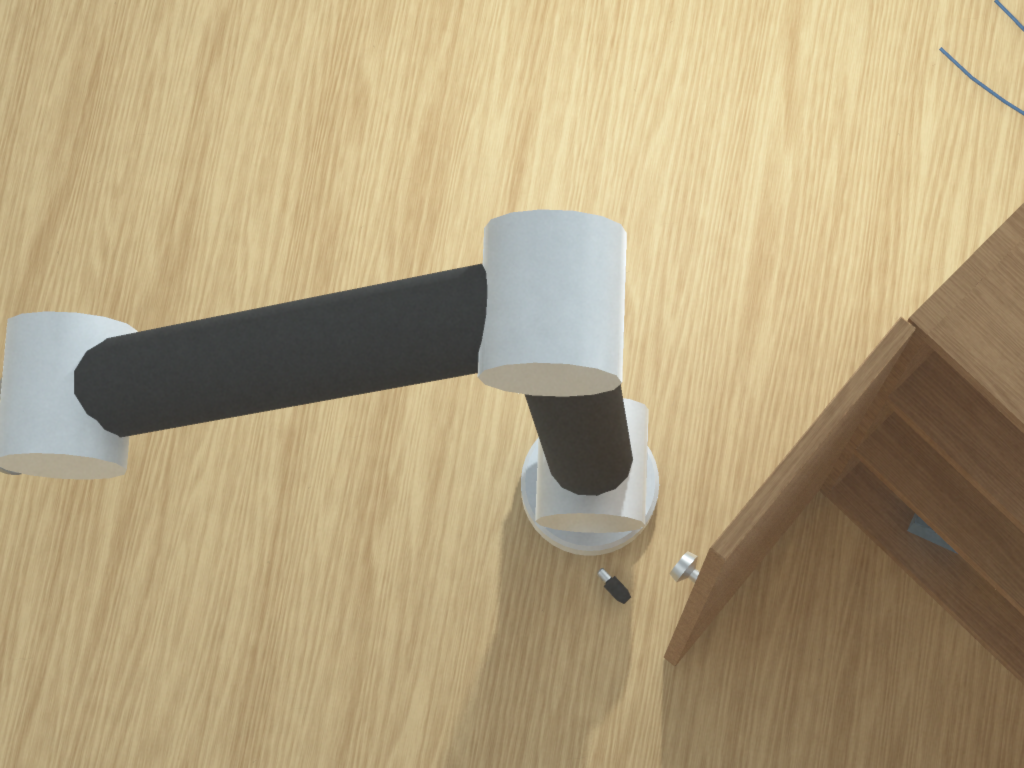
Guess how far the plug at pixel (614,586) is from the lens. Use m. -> about 2.35 m
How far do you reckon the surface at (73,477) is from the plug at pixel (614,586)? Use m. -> about 0.62 m
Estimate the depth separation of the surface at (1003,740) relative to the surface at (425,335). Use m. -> about 0.59 m
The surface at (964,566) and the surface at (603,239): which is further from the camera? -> the surface at (964,566)
